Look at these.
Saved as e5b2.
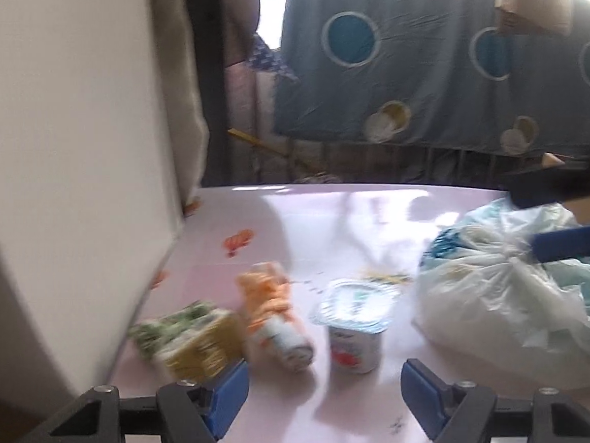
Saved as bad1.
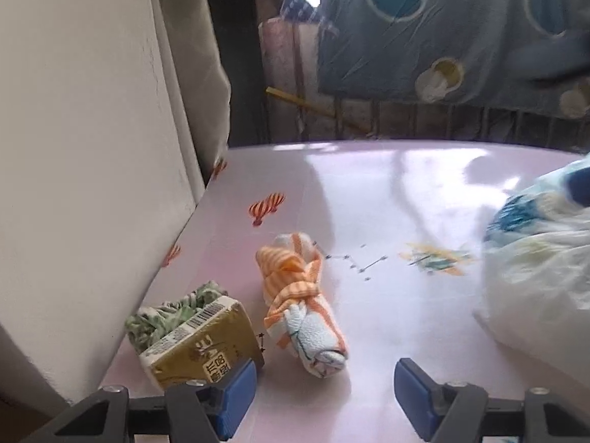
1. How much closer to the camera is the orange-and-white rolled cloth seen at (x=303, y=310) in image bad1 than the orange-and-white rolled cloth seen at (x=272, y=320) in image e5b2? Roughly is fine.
8 cm
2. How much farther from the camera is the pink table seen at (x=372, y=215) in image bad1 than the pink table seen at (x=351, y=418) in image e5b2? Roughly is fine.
12 cm
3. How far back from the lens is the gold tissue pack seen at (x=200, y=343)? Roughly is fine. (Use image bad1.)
Around 22 cm
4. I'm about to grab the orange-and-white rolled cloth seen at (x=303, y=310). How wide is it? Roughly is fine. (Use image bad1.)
Around 5 cm
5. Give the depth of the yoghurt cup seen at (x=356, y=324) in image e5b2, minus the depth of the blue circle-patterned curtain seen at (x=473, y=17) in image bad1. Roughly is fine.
-76 cm
